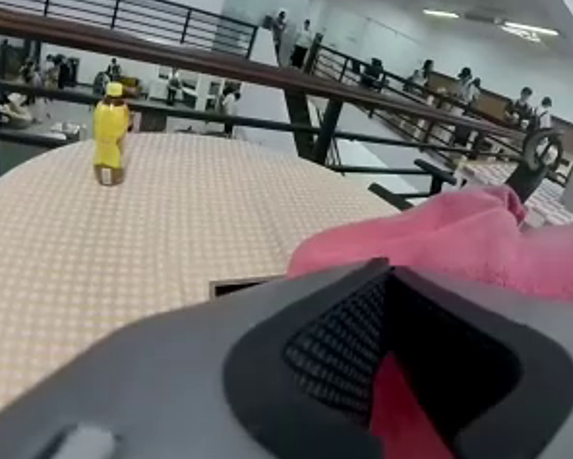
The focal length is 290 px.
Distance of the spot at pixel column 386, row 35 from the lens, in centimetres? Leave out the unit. 589.8
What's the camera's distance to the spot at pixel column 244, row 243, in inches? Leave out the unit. 25.2
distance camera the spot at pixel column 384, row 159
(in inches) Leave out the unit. 190.7
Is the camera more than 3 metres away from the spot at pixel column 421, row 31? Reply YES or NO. YES
